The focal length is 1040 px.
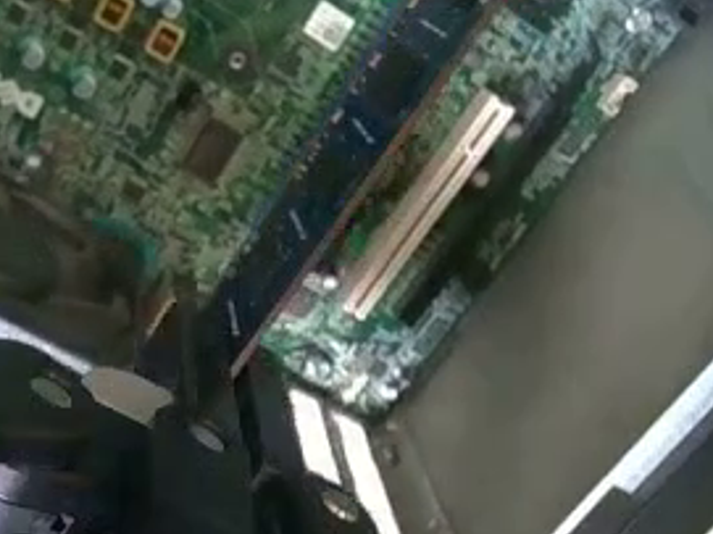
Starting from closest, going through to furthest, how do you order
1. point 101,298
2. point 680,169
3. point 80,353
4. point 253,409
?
point 253,409
point 80,353
point 101,298
point 680,169

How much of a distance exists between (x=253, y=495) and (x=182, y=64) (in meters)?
0.25

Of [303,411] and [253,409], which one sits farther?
[303,411]

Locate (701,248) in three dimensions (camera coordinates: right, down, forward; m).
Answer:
(0.094, -0.004, 0.311)

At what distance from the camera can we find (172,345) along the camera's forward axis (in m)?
0.14

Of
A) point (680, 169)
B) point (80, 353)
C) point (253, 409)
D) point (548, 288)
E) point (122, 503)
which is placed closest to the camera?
point (122, 503)

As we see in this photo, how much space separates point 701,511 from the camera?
25.1cm

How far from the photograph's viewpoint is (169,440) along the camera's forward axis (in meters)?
0.12

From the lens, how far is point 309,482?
4.94 inches

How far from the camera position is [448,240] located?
384mm

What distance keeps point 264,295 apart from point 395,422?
0.26 metres

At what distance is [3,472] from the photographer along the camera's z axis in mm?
102

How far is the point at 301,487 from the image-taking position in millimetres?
125

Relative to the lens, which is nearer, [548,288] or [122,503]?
[122,503]

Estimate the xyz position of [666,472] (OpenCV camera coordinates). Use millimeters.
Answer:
(70, 47, 248)

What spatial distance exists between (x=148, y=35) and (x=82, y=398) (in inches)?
9.58

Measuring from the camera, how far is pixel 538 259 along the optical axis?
0.38 meters

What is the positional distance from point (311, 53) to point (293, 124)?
0.078 ft

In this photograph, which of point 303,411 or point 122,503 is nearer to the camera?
point 122,503

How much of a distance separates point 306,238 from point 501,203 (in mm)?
240

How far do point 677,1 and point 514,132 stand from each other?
6.4 cm

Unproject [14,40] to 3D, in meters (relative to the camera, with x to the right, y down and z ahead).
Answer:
(-0.110, -0.073, 0.333)

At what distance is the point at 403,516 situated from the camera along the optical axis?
35.5cm
